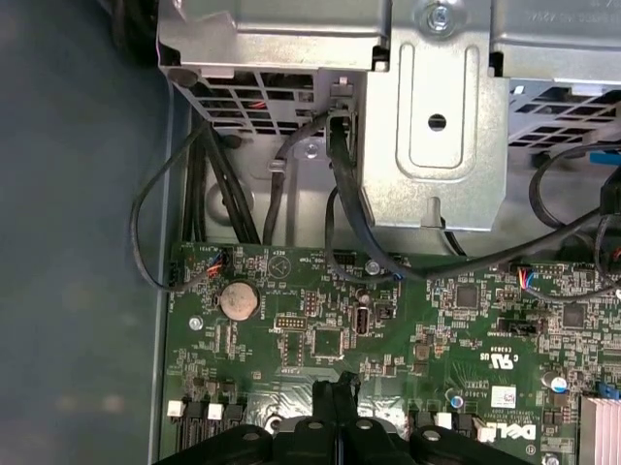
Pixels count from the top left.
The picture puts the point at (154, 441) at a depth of 0.206 metres.
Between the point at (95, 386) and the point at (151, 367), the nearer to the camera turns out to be the point at (95, 386).
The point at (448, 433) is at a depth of 0.108 metres.
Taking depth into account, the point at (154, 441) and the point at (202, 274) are 0.097 metres apart.
